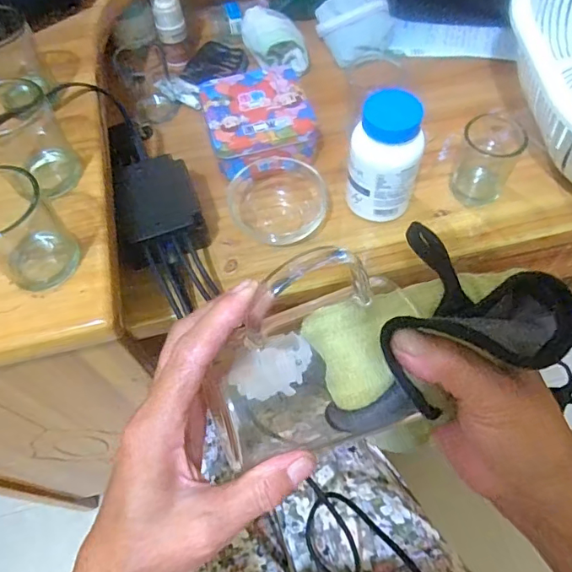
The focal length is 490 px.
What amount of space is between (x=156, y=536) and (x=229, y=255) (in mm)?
274

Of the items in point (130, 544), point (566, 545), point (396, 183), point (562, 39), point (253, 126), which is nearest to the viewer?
point (130, 544)

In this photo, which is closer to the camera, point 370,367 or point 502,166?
point 370,367

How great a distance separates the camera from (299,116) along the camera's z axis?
470mm

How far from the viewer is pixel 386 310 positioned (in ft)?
0.871

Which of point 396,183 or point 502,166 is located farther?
point 502,166

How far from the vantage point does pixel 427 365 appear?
23.2 centimetres

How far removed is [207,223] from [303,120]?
13.3 cm

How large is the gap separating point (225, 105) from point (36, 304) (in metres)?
0.267

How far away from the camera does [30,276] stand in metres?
0.336

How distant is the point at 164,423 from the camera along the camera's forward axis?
0.225 meters

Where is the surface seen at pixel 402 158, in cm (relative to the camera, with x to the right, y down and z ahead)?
(9.5, -10.4, 40.1)

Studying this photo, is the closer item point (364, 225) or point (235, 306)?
point (235, 306)

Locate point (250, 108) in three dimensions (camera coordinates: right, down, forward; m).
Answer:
(-0.034, -0.171, 0.475)

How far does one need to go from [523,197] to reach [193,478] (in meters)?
0.399

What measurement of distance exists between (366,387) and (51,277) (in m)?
0.231

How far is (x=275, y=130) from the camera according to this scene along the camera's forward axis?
463 millimetres

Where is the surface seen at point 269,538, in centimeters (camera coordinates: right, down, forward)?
(-1.8, 27.4, 53.5)

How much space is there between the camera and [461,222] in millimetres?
459

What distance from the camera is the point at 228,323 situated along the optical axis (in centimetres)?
23.0

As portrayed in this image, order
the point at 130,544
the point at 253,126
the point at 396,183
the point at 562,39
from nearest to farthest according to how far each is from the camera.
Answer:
1. the point at 130,544
2. the point at 396,183
3. the point at 253,126
4. the point at 562,39

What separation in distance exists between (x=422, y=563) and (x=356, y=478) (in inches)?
3.74

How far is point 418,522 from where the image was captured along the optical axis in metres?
0.497
